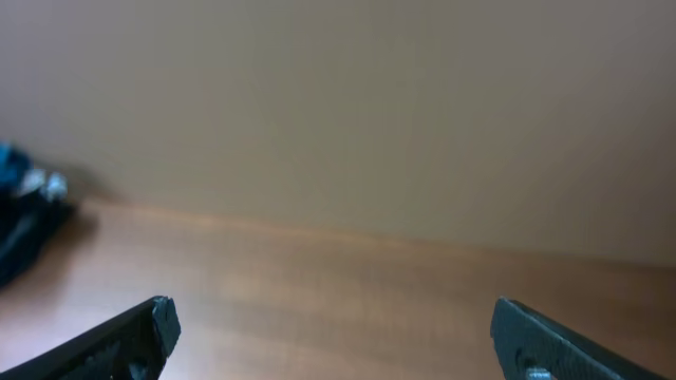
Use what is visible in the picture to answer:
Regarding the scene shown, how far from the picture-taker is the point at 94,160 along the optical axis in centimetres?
67.0

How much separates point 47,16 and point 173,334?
0.623 m

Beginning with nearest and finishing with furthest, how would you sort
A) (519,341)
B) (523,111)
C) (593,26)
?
(519,341) < (593,26) < (523,111)

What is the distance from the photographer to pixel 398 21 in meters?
0.400

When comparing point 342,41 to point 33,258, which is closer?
point 342,41

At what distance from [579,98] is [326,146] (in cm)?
33.7

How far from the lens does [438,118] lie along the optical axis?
47.0 centimetres

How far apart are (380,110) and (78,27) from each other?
0.459 m

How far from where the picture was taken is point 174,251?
61.1cm

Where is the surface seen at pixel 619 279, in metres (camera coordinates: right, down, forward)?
(0.450, 0.142, 0.535)

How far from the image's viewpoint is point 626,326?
469mm

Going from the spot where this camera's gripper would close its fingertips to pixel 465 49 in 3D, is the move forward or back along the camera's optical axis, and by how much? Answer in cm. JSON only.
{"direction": "forward", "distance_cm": 31.2}

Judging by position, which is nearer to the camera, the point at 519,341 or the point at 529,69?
the point at 519,341

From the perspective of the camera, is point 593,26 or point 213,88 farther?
point 213,88

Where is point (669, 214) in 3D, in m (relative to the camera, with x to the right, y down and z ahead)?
(0.482, 0.037, 0.489)

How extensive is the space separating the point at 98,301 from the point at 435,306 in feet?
1.690

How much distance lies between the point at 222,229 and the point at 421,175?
0.384 metres

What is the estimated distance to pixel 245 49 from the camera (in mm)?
463

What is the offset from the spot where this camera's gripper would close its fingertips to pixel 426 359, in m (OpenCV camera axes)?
(0.119, 0.185, 0.345)

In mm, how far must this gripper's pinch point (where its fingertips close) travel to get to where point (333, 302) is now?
441

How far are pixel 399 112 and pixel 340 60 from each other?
0.107m

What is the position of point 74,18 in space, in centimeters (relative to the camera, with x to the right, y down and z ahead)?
(-37.6, -24.7, 49.0)

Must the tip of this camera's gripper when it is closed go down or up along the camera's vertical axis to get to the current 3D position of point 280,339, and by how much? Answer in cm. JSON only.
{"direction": "down", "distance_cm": 17.1}

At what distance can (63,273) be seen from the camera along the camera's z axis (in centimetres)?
57.3

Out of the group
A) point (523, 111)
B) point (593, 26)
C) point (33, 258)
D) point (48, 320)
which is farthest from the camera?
point (33, 258)

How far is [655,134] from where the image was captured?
1.387 feet

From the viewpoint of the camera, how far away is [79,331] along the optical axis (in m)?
0.484
